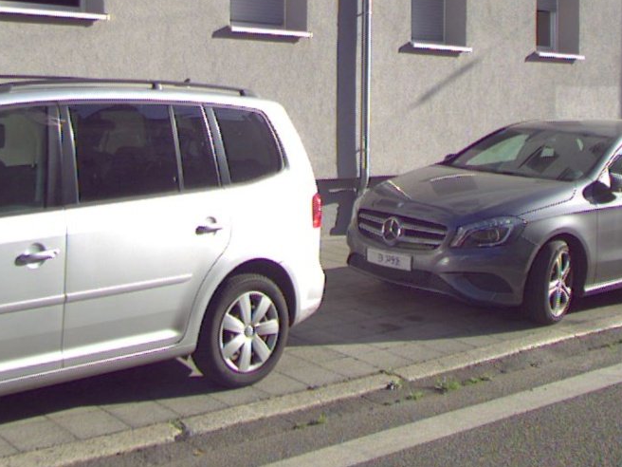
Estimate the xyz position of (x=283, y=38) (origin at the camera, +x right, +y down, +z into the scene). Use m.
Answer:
(-0.30, -1.99, 9.85)

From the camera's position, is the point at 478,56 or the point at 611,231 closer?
the point at 611,231

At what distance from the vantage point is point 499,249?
6831 mm

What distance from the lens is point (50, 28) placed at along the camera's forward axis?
8.03 meters

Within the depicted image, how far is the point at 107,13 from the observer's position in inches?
327

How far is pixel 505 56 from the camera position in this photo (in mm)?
12375

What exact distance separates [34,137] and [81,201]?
47cm

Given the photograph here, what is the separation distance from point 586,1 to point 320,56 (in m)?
5.25

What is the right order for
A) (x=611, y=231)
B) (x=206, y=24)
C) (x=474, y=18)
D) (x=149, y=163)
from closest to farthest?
(x=149, y=163) → (x=611, y=231) → (x=206, y=24) → (x=474, y=18)

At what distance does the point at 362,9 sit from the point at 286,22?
907mm

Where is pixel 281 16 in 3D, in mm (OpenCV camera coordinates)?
(-344, -2307, 10263)

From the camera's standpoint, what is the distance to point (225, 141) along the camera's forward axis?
17.0 ft

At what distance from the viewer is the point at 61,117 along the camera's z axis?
14.7ft

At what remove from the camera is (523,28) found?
1258cm

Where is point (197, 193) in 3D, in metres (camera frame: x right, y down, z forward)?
(-0.62, -0.21, 5.03)

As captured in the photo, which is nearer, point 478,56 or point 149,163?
point 149,163

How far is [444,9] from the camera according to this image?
39.5 feet

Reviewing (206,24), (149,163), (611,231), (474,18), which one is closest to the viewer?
(149,163)

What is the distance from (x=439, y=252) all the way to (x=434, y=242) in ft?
0.36

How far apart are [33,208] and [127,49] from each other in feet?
14.9

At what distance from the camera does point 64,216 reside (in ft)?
14.7

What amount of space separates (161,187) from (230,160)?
0.45 meters
